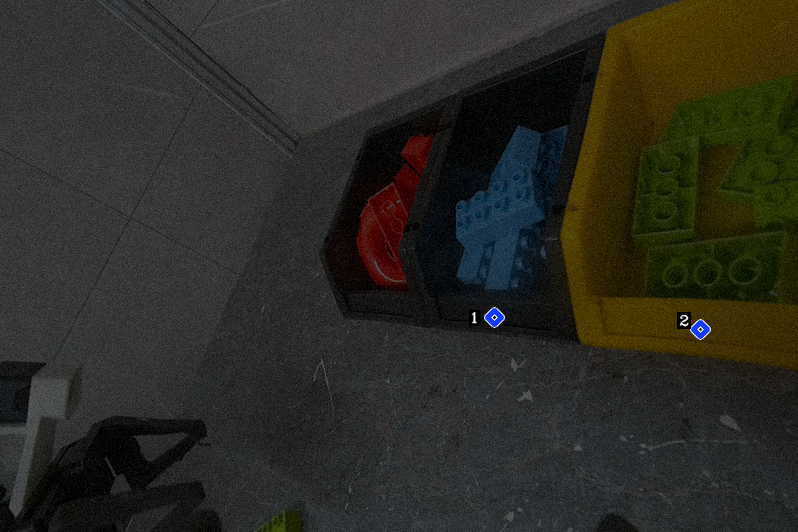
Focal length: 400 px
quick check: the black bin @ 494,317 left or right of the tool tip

Right.

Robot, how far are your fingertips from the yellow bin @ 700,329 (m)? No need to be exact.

0.18 metres.

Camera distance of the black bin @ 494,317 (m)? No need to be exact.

0.28 metres.

